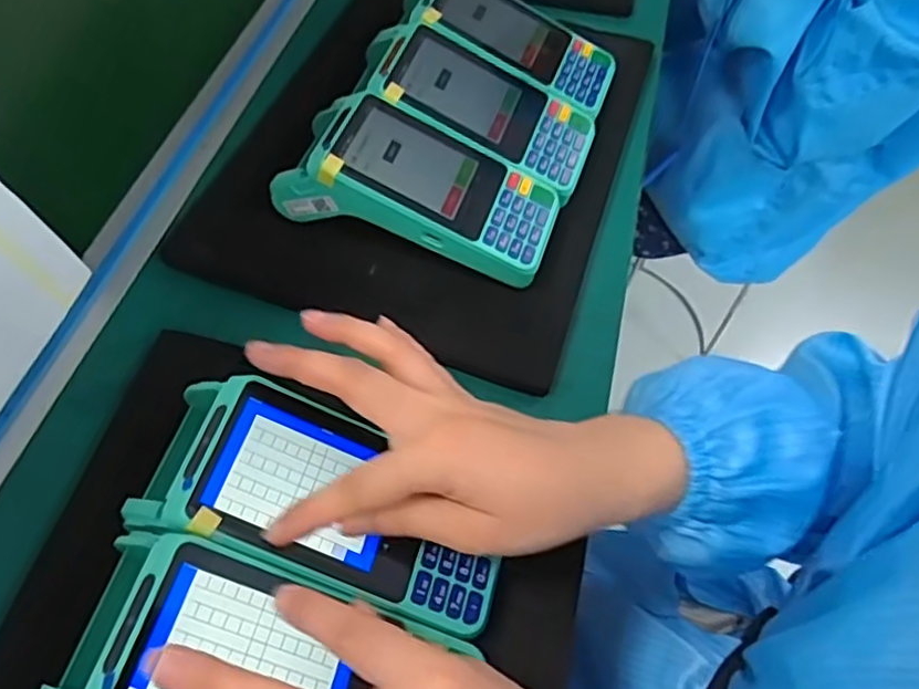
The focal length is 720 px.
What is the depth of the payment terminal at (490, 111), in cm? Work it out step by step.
Edge pixels: (368, 47), (584, 159)
True size ≈ 16.8 cm
Size in the image = sqrt((584 - 368)^2 + (159 - 47)^2) = 243 px
Depth = focal length * true size / size in the image = 720 * 16.8 / 243 = 49.8 cm
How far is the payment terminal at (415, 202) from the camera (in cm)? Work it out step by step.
Edge pixels: (275, 176), (542, 257)
True size ≈ 17.5 cm
Size in the image = sqrt((542 - 275)^2 + (257 - 176)^2) = 279 px
Depth = focal length * true size / size in the image = 720 * 17.5 / 279 = 45.2 cm
